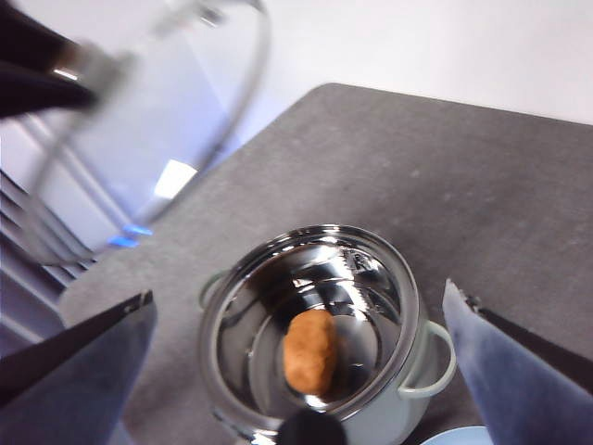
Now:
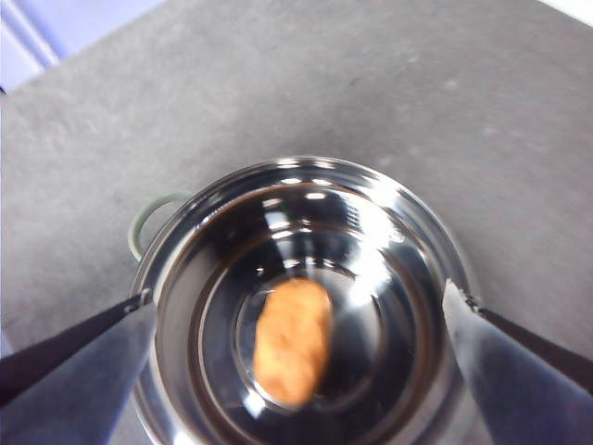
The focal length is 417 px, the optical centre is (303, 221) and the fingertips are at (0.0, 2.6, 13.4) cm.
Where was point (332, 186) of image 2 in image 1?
[311, 244]
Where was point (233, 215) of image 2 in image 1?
[265, 280]
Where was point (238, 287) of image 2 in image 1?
[279, 328]
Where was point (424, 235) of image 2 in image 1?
[376, 253]
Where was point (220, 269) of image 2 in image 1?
[264, 317]
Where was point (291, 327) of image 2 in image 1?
[305, 335]
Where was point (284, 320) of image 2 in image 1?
[300, 332]
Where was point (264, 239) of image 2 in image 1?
[294, 295]
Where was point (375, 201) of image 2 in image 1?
[335, 243]
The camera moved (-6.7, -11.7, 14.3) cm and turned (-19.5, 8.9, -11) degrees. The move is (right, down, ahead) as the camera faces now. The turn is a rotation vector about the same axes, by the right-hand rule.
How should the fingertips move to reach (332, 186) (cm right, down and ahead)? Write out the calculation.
Match in image 1: (311, 244)
Lens distortion: small
With the camera's turn undone = (311, 244) rotated by (19.5, -8.9, 11) degrees = (254, 94)
Shift in y = 94 - 186 = -92 px
Pixels from centre = 94 - 221 = -127 px
Depth = (focal length · move down - pixels from centre · move ahead) / shift = (417 · (-11.7) - (-127) · 14.3) / (-92) = (-4878.9 - (-1816.1)) / (-92) = -3062.8 / (-92) = 33.3 cm
Right of the camera = (x - centre x) · depth / focal length = (332 - 303) · 33.3 / 417 = 2.3 cm
Down from the camera = (y - centre y) · depth / focal length = (186 - 221) · 33.3 / 417 = -2.8 cm
Offset = (right, down, depth) - fingertips = (2.3, -2.8, 33.3) - (0.0, 2.6, 13.4) = (2.3, -5.4, 19.9) cm
Would the fingertips close on that exact spot? no
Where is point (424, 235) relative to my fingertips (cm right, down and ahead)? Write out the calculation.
Match in image 1: (376, 253)
Lens distortion: small
With the camera's turn undone = (376, 253) rotated by (19.5, -8.9, 11) degrees = (318, 117)
Shift in y = 117 - 235 = -118 px
Pixels from centre = 117 - 221 = -104 px
Depth = (focal length · move down - pixels from centre · move ahead) / shift = (417 · (-11.7) - (-104) · 14.3) / (-118) = (-4878.9 - (-1487.2)) / (-118) = -3391.7 / (-118) = 28.7 cm
Right of the camera = (x - centre x) · depth / focal length = (424 - 303) · 28.7 / 417 = 8.3 cm
Down from the camera = (y - centre y) · depth / focal length = (235 - 221) · 28.7 / 417 = 1.0 cm
Offset = (right, down, depth) - fingertips = (8.3, 1.0, 28.7) - (0.0, 2.6, 13.4) = (8.3, -1.6, 15.3) cm
Would the fingertips close on that exact spot? no
